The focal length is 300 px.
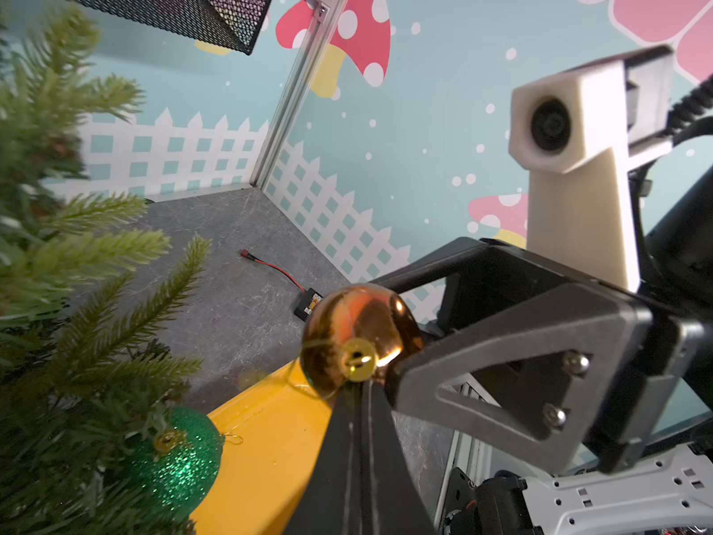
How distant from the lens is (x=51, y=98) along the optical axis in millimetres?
92

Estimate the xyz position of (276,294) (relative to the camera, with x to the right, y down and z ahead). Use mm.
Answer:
(-157, 49, 596)

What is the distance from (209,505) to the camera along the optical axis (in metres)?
0.34

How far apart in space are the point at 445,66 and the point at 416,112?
0.287ft

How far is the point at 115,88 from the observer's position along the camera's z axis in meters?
0.11

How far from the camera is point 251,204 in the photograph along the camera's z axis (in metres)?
0.73

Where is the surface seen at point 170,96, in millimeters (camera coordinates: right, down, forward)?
(-314, -271, 499)

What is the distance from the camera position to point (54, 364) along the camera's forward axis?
0.17 metres

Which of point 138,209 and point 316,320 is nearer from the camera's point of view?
point 316,320

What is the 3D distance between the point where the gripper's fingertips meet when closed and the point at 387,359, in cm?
2.2

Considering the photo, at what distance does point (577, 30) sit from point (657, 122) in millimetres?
506

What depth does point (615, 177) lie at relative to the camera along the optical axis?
0.12 m

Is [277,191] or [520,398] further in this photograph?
[277,191]

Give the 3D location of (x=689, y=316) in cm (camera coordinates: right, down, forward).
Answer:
(11.7, 1.6, 10.5)

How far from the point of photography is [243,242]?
63.9 cm

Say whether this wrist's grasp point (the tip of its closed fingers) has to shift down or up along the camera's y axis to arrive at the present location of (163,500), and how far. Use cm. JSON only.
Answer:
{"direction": "down", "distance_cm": 6.0}

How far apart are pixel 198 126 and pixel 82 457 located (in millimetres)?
590

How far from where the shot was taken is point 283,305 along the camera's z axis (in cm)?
58.4

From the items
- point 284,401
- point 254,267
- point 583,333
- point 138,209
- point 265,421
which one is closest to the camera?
point 583,333

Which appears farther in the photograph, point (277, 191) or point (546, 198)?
point (277, 191)

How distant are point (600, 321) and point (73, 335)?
26.8 cm

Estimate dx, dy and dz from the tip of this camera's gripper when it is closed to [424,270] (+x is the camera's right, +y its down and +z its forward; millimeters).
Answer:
(33, -47, 50)

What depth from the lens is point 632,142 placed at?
115mm

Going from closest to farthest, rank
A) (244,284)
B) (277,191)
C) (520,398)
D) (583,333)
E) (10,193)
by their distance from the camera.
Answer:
(10,193) → (583,333) → (520,398) → (244,284) → (277,191)

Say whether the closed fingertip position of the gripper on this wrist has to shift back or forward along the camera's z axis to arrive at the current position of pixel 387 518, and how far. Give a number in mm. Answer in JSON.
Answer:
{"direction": "back", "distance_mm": 42}

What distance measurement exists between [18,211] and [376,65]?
2.189ft

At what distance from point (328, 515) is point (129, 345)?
0.610 feet
